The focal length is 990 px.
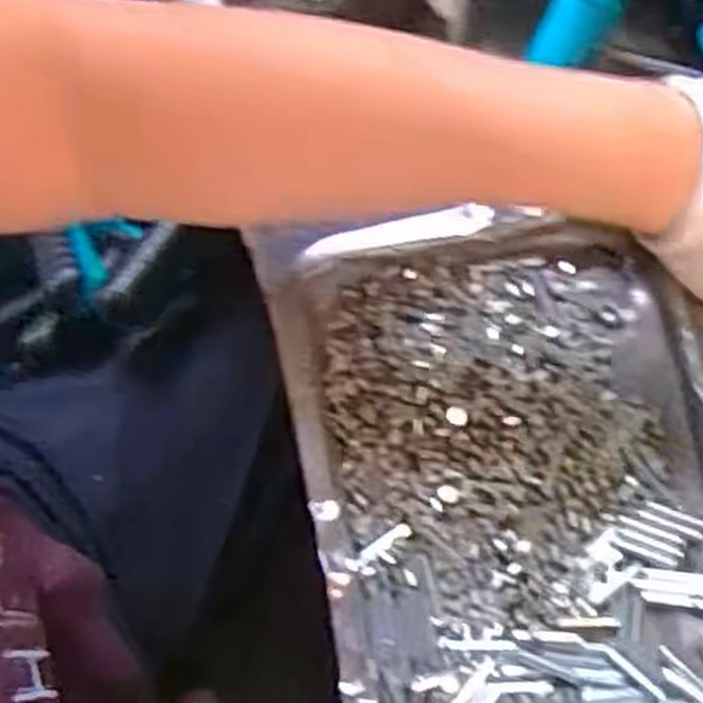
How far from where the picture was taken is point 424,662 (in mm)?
402

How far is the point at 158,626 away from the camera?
60.1cm

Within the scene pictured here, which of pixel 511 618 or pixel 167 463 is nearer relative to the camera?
pixel 511 618

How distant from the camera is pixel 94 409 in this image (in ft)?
2.027

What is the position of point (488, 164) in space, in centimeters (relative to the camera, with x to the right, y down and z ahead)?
(4.9, -6.7, 35.7)

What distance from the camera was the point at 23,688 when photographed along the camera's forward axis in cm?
34.1

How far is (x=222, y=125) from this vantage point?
1.182 feet

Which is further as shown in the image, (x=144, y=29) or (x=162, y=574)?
(x=162, y=574)

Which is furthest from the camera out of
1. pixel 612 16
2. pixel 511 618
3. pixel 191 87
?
pixel 612 16

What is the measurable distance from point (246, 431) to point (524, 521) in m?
0.222

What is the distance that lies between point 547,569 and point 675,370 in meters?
0.104

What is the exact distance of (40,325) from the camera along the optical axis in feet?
2.140

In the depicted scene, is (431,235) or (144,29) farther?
(431,235)

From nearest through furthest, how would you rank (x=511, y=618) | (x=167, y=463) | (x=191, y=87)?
(x=191, y=87), (x=511, y=618), (x=167, y=463)

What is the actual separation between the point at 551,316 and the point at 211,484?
24.7cm

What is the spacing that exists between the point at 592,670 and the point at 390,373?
156mm

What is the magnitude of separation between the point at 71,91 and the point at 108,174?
1.29 inches

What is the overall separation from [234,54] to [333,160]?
4.9 centimetres

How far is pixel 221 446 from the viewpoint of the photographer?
0.593 meters

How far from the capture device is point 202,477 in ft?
1.942

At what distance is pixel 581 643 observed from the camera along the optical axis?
400mm

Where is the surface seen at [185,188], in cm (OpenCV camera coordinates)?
(-6.1, -6.0, 37.7)

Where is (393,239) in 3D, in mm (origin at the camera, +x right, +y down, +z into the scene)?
(19, -50, 446)
